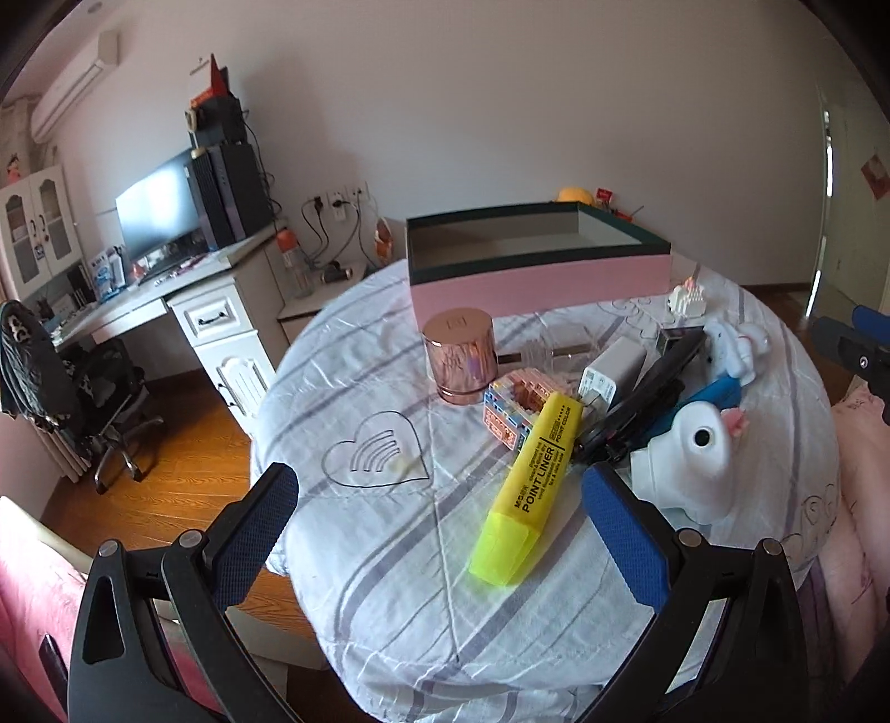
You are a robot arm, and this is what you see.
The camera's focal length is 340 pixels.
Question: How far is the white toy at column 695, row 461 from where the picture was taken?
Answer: 0.112 meters

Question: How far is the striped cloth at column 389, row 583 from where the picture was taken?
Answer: 0.138 meters

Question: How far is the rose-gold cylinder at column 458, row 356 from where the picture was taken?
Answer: 0.214 meters

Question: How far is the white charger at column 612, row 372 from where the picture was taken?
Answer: 0.180 meters

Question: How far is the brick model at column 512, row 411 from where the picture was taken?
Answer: 0.187 meters

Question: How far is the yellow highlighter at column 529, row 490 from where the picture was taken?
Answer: 0.145 meters

